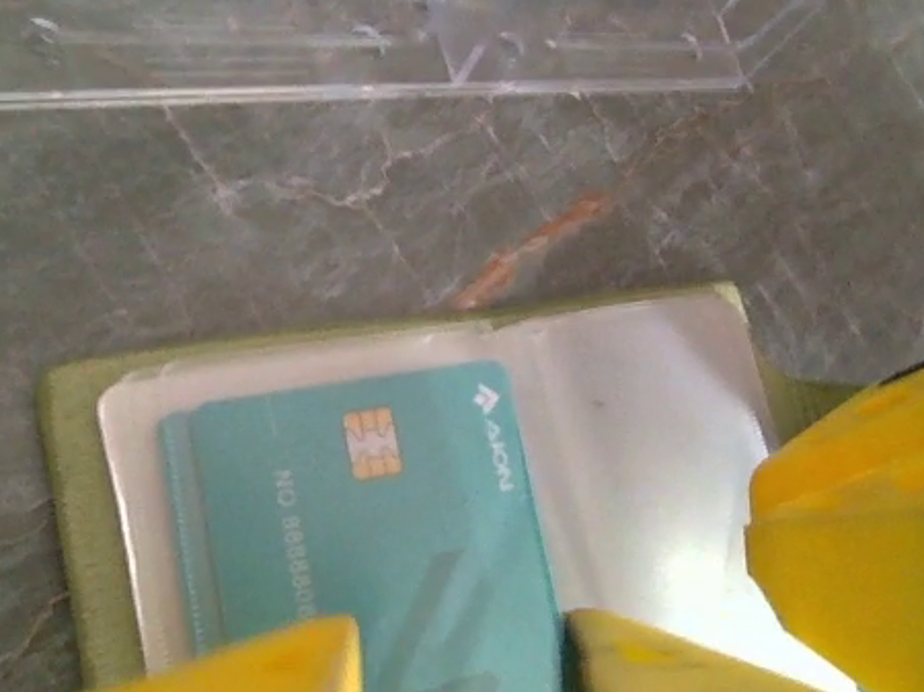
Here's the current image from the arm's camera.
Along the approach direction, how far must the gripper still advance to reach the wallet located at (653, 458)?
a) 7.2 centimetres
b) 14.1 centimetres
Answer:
a) 7.2 centimetres
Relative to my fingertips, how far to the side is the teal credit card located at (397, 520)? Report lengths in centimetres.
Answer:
Left by 1.0 centimetres
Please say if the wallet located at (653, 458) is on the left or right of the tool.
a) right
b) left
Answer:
a) right
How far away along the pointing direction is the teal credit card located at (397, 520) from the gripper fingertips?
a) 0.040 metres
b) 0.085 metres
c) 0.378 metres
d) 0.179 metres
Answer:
a) 0.040 metres
